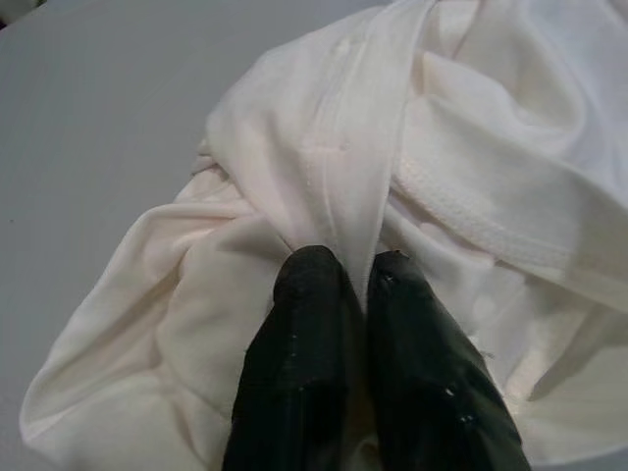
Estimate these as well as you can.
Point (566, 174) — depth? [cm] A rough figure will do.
Close to 10 centimeters.
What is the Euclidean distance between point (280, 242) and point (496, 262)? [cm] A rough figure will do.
It comes to 5 centimeters.
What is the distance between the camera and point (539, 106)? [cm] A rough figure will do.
About 11 centimeters from the camera.
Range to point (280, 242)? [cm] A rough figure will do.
About 10 centimeters.
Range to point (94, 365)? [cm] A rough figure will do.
Approximately 11 centimeters.
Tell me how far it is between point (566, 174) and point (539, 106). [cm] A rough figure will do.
They're about 2 centimeters apart.
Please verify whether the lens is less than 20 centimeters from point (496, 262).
yes
